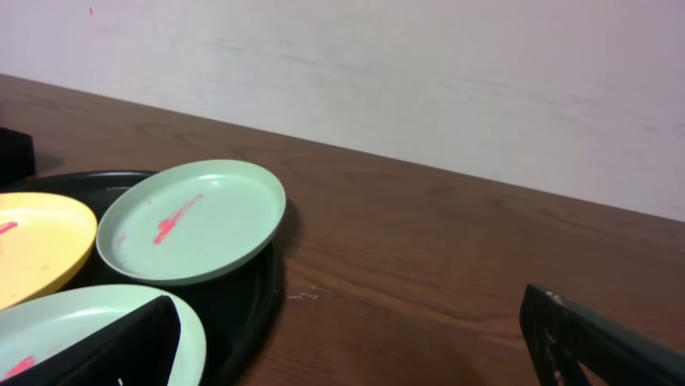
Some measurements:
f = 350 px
camera depth of the spot at (511, 256) = 41cm.
depth margin the spot at (210, 88) over the spot at (197, 208) = 27cm.
the spot at (358, 191) depth estimate = 51cm.
